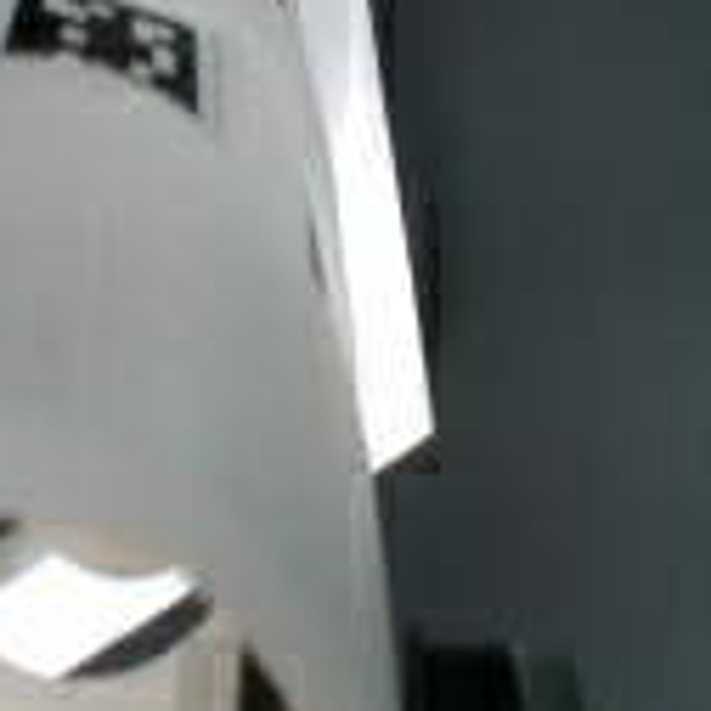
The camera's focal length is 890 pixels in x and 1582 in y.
### Can you tell me whether point column 538, row 183 or point column 93, row 629 is closer to the camera?
point column 93, row 629

### what's the real distance point column 403, row 589 to point column 93, row 629
10.6 cm

### Give the depth of point column 465, row 403 relative to the camera.
30.7 cm

### Please tell me the depth of point column 589, row 19 as seen from the camera.
30.2 cm

### For this image, is point column 538, row 268 less than 70 cm away from the camera? True or false?
true

